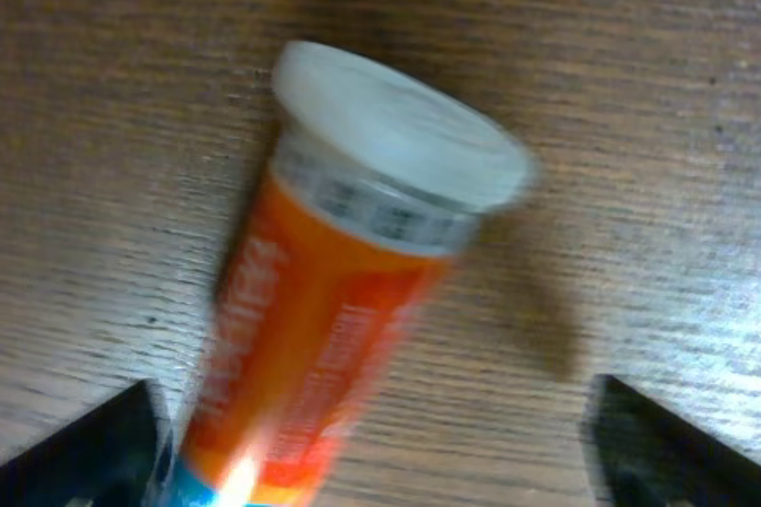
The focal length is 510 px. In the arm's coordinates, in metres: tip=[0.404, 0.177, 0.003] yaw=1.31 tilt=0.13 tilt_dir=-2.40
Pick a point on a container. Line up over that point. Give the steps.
Container: at (391, 167)
Spot straight below the gripper: (384, 360)
Gap right in the image ≈ 0.003 m
Gap up in the image ≈ 0.050 m
Image right, in the arm's axes = (cos(yaw), sin(yaw)) = (cos(1.31), sin(1.31)) = (0.258, 0.966)
Image up, in the arm's axes = (-sin(yaw), cos(yaw)) = (-0.966, 0.258)
Move = gap right · image right + gap up · image up = 0.003 · (0.258, 0.966) + 0.050 · (-0.966, 0.258) = (-0.048, 0.016) m
New position = tip + move = (0.404, 0.177) + (-0.048, 0.016) = (0.356, 0.193) m
Length of the move = √((-0.048)² + 0.016²) = 0.051 m
Lined up to begin with (within 0.02 m)? 0.051 ≥ 0.02, so no
